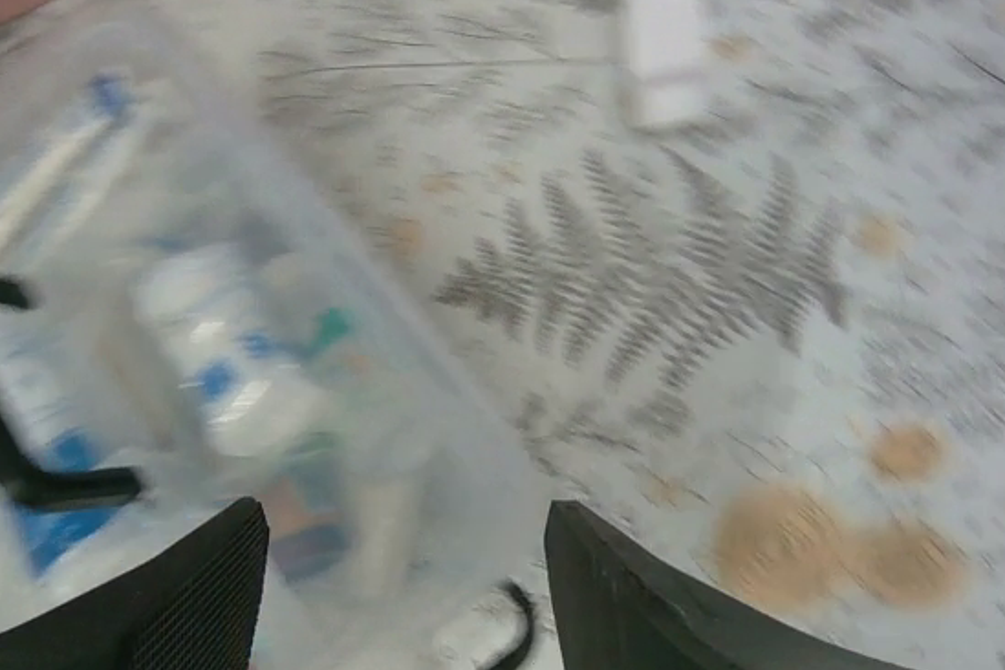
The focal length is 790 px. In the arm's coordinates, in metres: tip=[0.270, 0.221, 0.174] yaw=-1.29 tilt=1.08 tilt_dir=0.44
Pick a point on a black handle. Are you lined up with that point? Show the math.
Black handle: at (50, 491)
Spot straight below the gripper: (454, 528)
Error right in the image ≈ -0.086 m
Error up in the image ≈ 0.008 m
Image right, in the arm's axes = (cos(yaw), sin(yaw)) = (cos(-1.29), sin(-1.29)) = (0.277, -0.961)
Image up, in the arm's axes = (-sin(yaw), cos(yaw)) = (0.961, 0.277)
Move = error right · image right + error up · image up = -0.086 · (0.277, -0.961) + 0.008 · (0.961, 0.277) = (-0.016, 0.085) m
Goal = tip + move = (0.270, 0.221) + (-0.016, 0.085) = (0.254, 0.306) m
Length of the move = √((-0.016)² + 0.085²) = 0.086 m
Lined up (within 0.02 m)? 0.086 ≥ 0.02, so no
